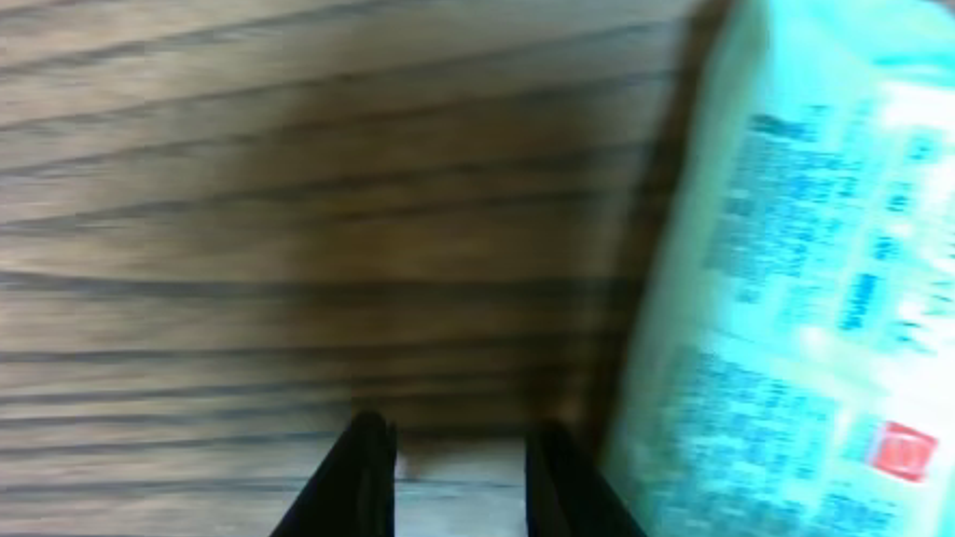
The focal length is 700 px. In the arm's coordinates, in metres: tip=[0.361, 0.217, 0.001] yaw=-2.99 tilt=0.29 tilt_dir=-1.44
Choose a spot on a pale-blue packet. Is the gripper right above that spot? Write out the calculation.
Pale-blue packet: pixel (900, 285)
Spot straight below the gripper: (481, 422)
Error right in the picture ≈ 0.043 m
Error up in the picture ≈ 0.029 m
Picture right, in the arm's axes = (cos(yaw), sin(yaw)) = (cos(-2.99), sin(-2.99)) = (-0.989, -0.151)
Picture up, in the arm's axes = (-sin(yaw), cos(yaw)) = (0.151, -0.989)
Move = error right · picture right + error up · picture up = 0.043 · (-0.989, -0.151) + 0.029 · (0.151, -0.989) = (-0.038, -0.035) m
Goal = tip + move = (0.361, 0.217) + (-0.038, -0.035) = (0.323, 0.182) m
Distance to move = √((-0.038)² + (-0.035)²) = 0.052 m
Lined up (within 0.02 m)? 0.052 ≥ 0.02, so no
